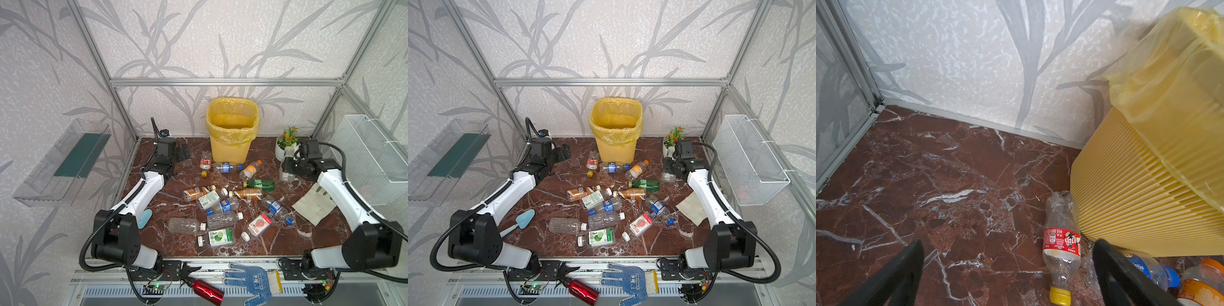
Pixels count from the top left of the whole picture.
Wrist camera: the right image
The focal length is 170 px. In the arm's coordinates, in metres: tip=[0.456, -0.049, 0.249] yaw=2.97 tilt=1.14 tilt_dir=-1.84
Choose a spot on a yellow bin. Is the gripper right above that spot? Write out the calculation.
Yellow bin: pixel (1162, 172)
Where the gripper would land: (977, 282)
Gap right in the image ~ 0.173 m
Gap up in the image ~ 0.078 m
Image right, in the arm's axes = (cos(yaw), sin(yaw)) = (cos(2.97), sin(2.97)) = (-0.985, 0.171)
Image up, in the arm's axes = (-sin(yaw), cos(yaw)) = (-0.171, -0.985)
Move = gap right * image right + gap up * image up = 0.173 * (-0.985, 0.171) + 0.078 * (-0.171, -0.985) = (-0.184, -0.047) m
New position = tip + move = (0.456, -0.049) + (-0.184, -0.047) = (0.272, -0.096) m
Distance to move = sqrt((-0.184)**2 + (-0.047)**2) = 0.190 m
Lined up (within 0.02 m)? 0.190 >= 0.02, so no
